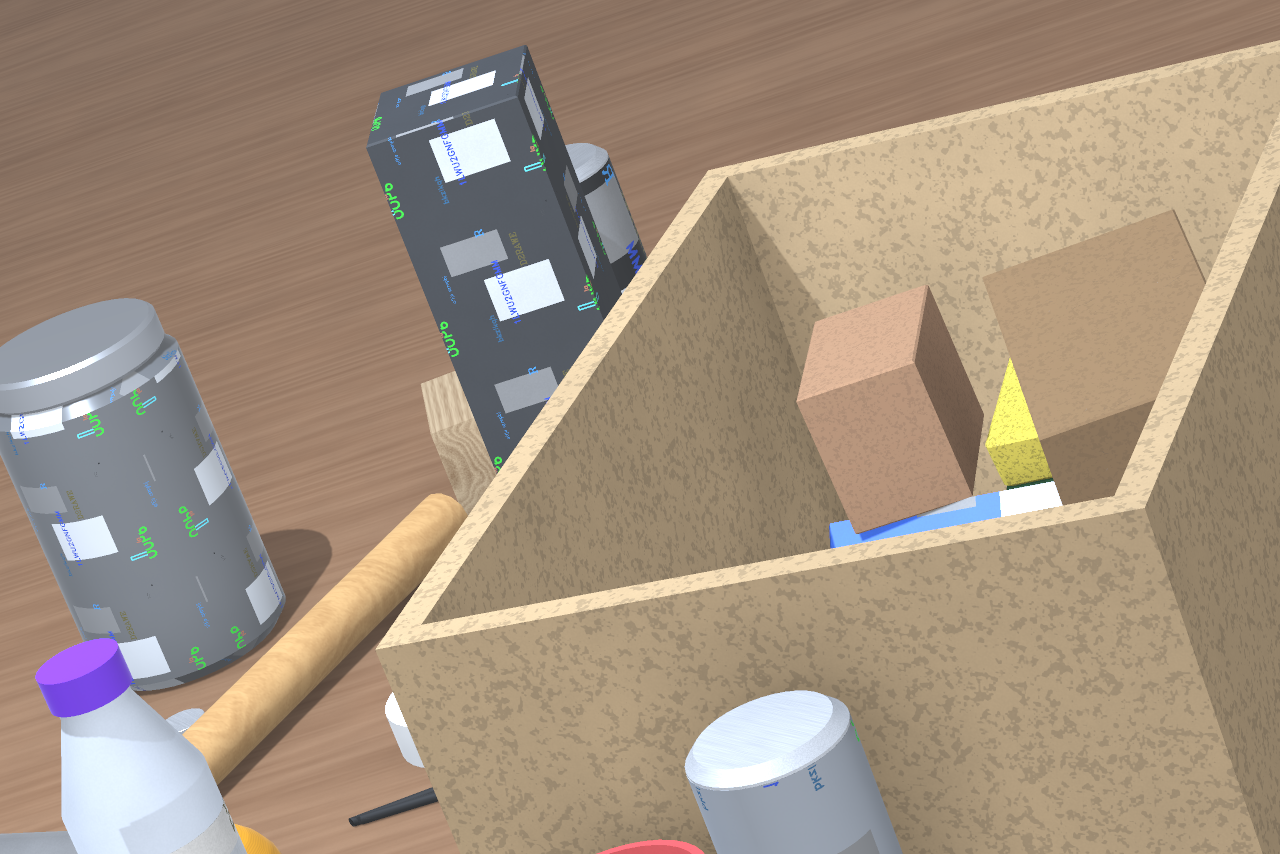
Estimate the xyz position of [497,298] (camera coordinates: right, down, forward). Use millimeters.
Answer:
(-58, -53, 1784)

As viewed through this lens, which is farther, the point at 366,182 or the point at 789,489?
the point at 366,182

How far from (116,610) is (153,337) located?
0.119m

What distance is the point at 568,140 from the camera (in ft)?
7.856

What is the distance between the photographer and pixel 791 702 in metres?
1.328

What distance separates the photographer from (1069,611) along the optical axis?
130.2 cm

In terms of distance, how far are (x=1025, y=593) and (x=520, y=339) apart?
1.709 ft

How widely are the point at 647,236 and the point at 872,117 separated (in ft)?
0.461

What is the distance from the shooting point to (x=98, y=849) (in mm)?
1475

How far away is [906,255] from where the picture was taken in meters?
1.682

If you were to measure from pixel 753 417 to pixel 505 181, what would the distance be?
167mm

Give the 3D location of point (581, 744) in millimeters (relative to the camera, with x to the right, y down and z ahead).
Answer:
(-19, 101, 1377)

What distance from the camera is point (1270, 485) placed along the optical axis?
1401 mm

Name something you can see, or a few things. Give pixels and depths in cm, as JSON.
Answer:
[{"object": "bottle", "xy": [128, 764], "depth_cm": 146.8}, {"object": "box", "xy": [1097, 343], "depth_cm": 154.3}]

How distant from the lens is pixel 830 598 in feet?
4.347

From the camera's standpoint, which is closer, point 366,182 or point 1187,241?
point 1187,241

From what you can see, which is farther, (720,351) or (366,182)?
(366,182)

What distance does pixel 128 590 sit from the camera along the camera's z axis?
1.855 m
